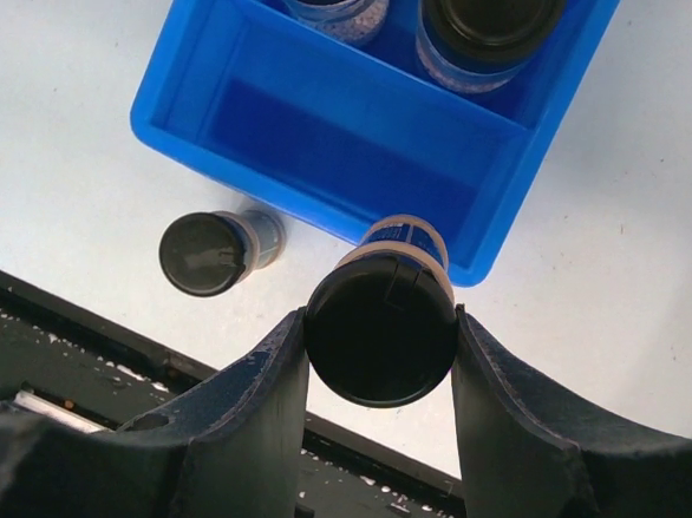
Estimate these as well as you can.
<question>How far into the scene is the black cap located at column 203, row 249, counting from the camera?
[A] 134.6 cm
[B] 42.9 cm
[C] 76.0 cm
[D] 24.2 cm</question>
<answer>[D] 24.2 cm</answer>
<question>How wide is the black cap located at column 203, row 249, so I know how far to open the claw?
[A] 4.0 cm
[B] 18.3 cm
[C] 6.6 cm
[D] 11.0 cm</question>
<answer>[A] 4.0 cm</answer>
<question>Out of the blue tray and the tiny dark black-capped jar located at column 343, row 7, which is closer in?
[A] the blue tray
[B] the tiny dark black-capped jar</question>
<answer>[B] the tiny dark black-capped jar</answer>
